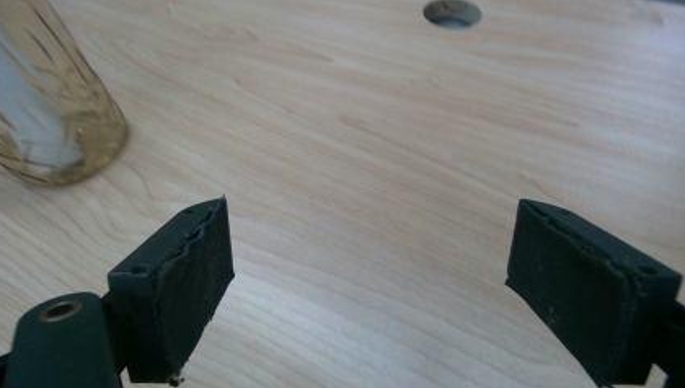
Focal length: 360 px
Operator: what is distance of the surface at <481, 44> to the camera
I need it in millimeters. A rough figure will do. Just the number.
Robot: 281
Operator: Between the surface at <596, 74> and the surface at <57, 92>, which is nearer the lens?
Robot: surface at <57, 92>
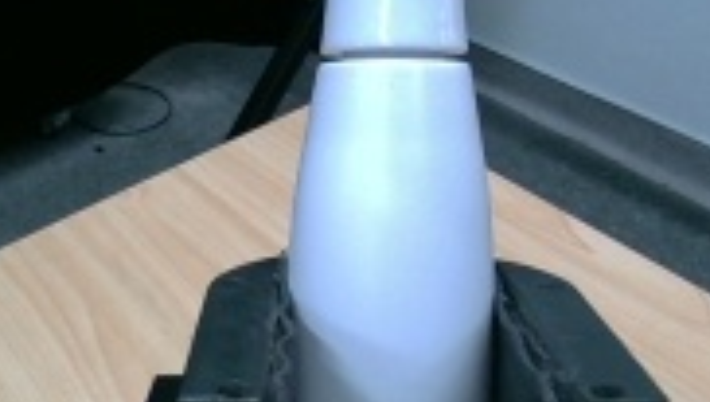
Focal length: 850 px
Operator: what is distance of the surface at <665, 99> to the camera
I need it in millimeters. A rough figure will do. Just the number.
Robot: 1487
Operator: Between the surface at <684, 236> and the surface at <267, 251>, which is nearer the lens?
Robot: surface at <267, 251>
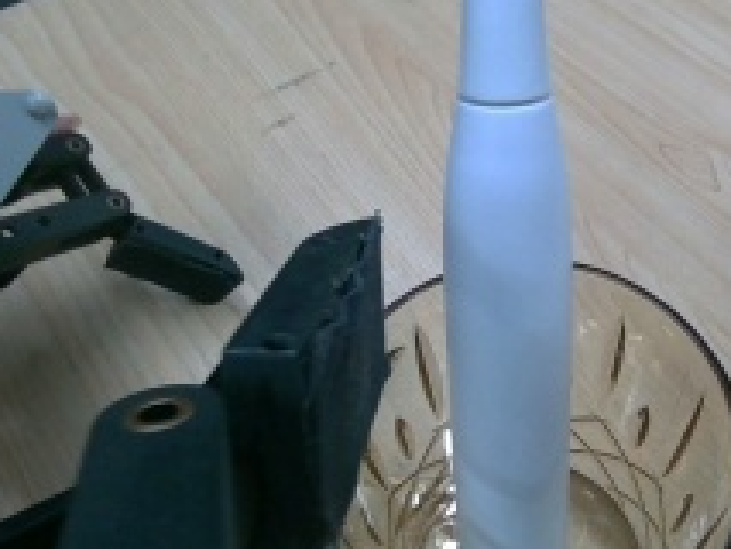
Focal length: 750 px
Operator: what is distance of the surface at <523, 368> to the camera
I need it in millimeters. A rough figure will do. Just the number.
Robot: 115
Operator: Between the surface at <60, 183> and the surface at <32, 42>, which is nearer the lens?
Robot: surface at <60, 183>
